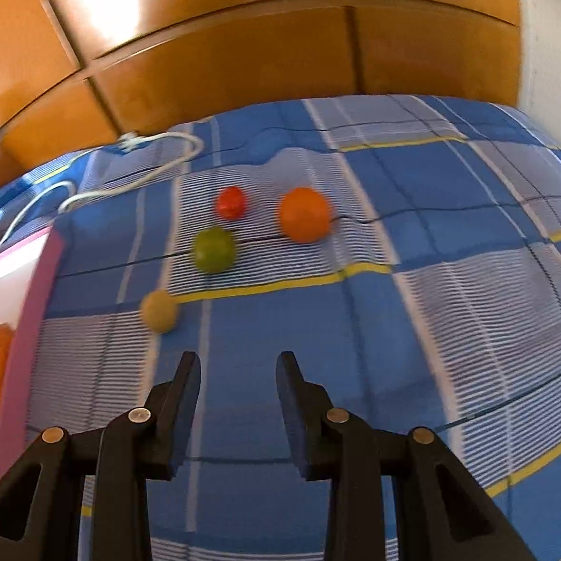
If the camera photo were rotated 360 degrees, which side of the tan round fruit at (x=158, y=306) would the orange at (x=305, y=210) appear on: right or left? right
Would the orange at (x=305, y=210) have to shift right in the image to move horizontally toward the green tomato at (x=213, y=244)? no
